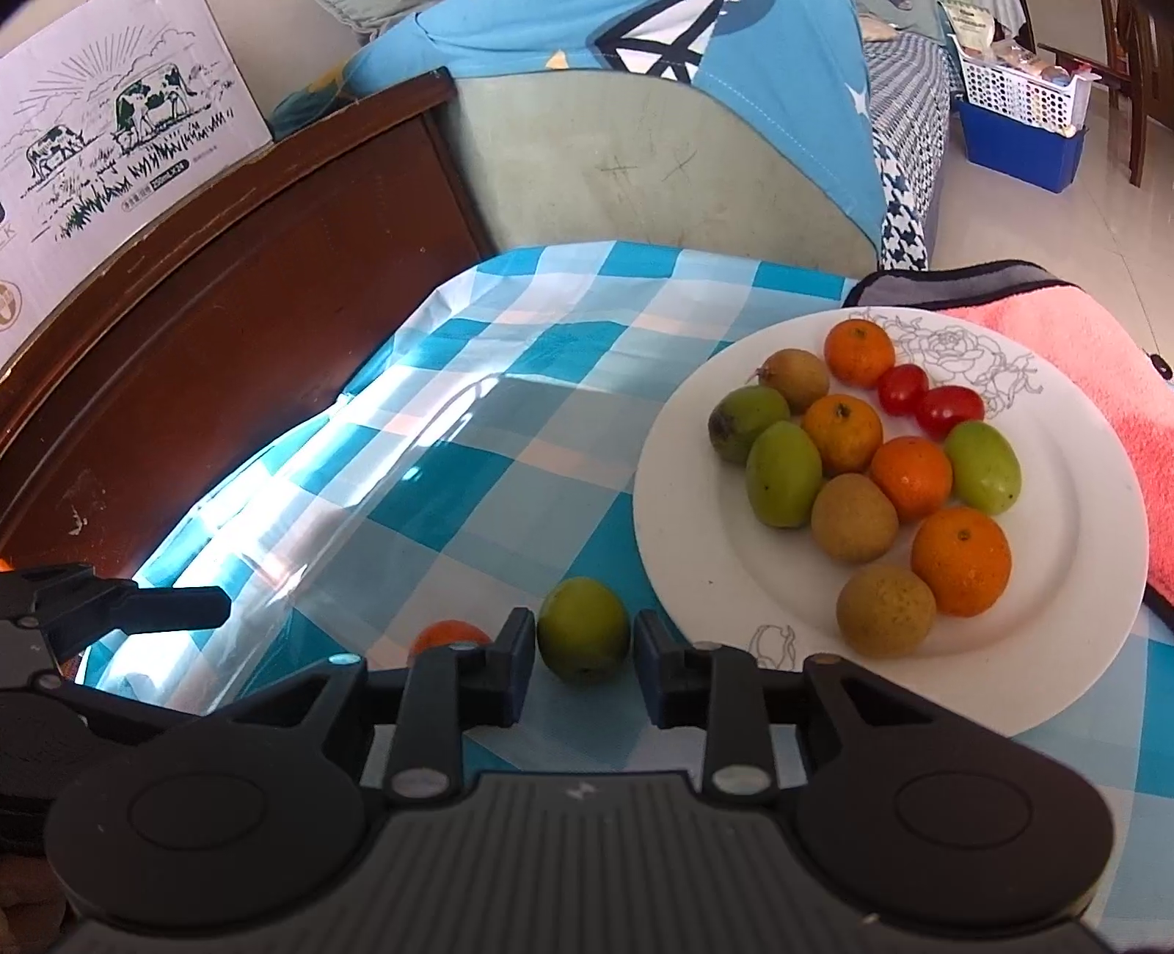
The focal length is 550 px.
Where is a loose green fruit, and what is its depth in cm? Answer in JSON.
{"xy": [584, 639], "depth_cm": 13.4}
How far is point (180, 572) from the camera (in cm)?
28.2
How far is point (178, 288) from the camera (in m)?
0.238
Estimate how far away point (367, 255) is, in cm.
34.6
